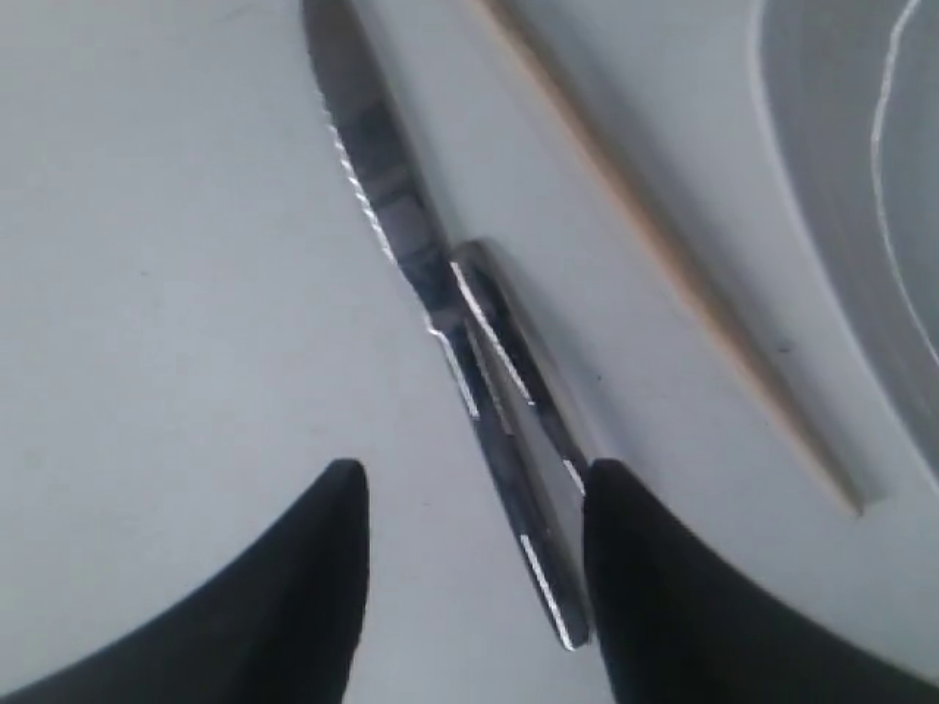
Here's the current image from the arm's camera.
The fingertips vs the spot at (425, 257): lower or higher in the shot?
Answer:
lower
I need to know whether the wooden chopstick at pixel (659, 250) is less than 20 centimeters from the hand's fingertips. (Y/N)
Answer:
Y
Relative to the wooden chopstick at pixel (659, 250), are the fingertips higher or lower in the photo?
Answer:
lower
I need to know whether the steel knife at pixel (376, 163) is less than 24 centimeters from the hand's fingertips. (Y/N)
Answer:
Y
